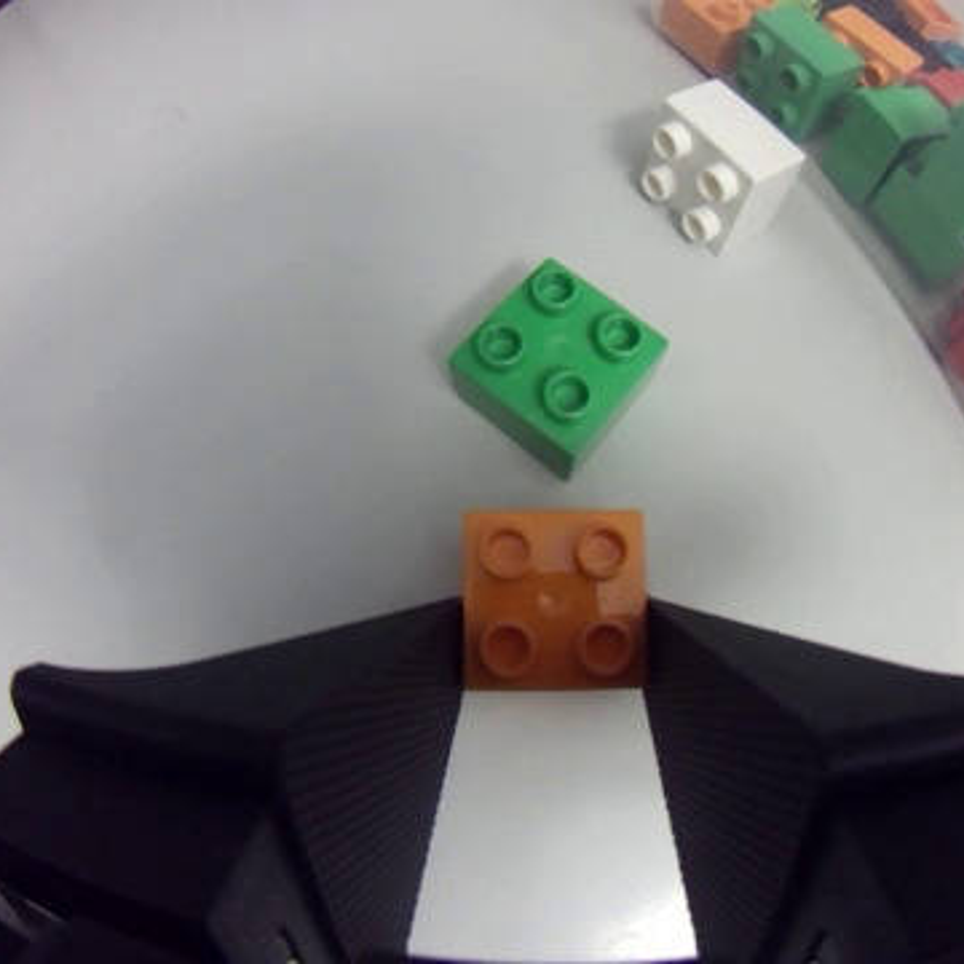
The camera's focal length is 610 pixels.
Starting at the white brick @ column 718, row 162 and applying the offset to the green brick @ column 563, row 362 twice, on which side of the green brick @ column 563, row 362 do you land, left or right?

left

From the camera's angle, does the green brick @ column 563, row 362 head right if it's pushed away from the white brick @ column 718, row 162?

no

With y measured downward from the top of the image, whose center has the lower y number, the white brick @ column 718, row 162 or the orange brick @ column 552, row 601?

the white brick

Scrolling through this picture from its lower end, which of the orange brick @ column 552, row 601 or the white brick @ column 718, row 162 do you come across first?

the orange brick

